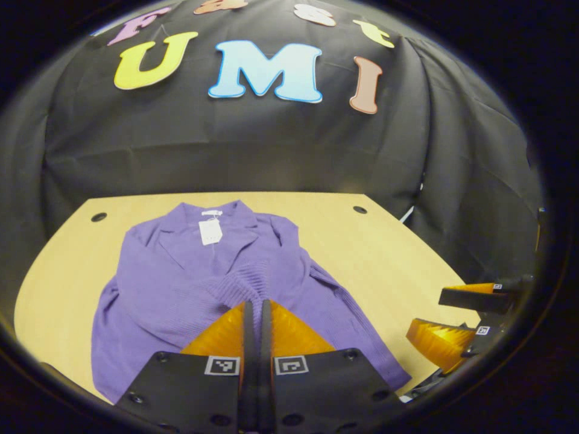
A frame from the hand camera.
[request] Relative to point (184, 360), how far back does point (354, 190) sit, in m?
[reply] The depth of point (354, 190) exceeds that of point (184, 360) by 0.787 metres.
[request] What depth would a depth sensor at the camera report for point (114, 301), in m?
[reply] The picture puts point (114, 301) at a depth of 0.187 metres.
[request] Depth-wise, how much farther is point (386, 198) than point (125, 116), in m?
[reply] Point (386, 198) is more remote from the camera than point (125, 116) by 0.454 metres.
[request] Estimate how far from the lens point (278, 189) is. (in m)
[reply] Seen from the camera, point (278, 189) lies at a depth of 0.753 metres.
[request] If you measured straight from point (278, 189) to point (386, 198) with a ruler, what would you get, in m?
[reply] Point (278, 189) and point (386, 198) are 0.559 metres apart.
[request] So how far away from us is point (177, 185) in this picture, in m?
[reply] Point (177, 185) is at a depth of 0.646 metres.
